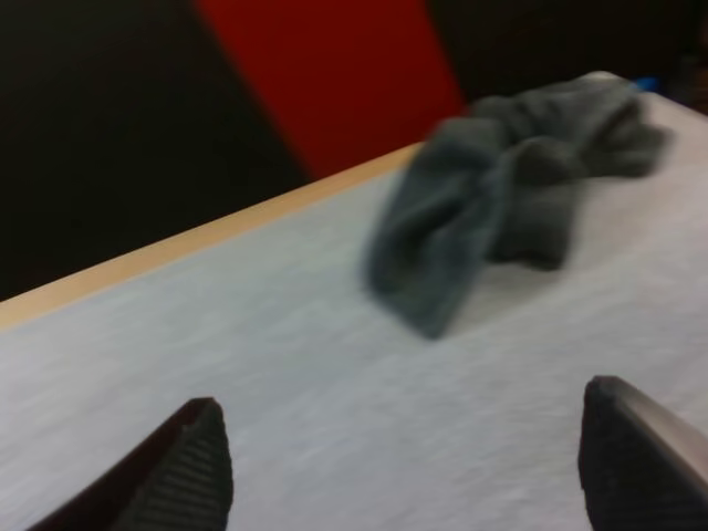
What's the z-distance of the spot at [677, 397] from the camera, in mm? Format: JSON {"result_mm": 482}
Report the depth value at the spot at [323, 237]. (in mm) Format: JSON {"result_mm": 682}
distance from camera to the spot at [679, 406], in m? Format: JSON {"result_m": 0.476}
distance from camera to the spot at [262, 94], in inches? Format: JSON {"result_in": 39.4}
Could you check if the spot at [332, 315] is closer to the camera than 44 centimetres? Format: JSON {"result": false}
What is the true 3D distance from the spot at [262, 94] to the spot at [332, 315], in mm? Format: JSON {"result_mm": 526}
